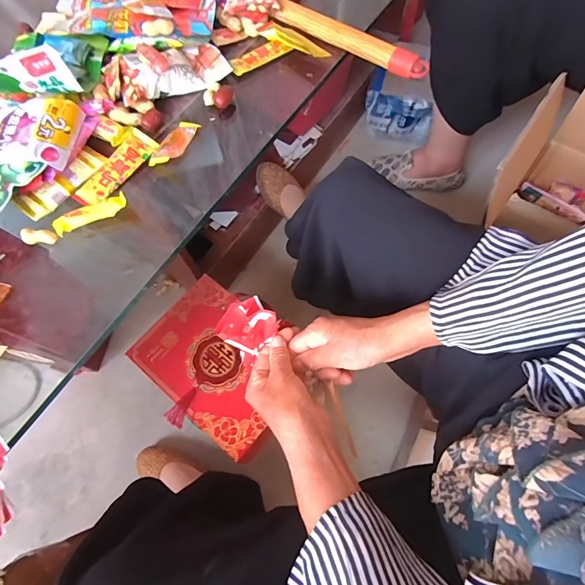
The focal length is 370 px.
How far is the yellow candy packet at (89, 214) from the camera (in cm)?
38.9
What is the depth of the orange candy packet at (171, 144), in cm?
42.8
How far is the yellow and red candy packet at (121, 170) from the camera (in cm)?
41.6
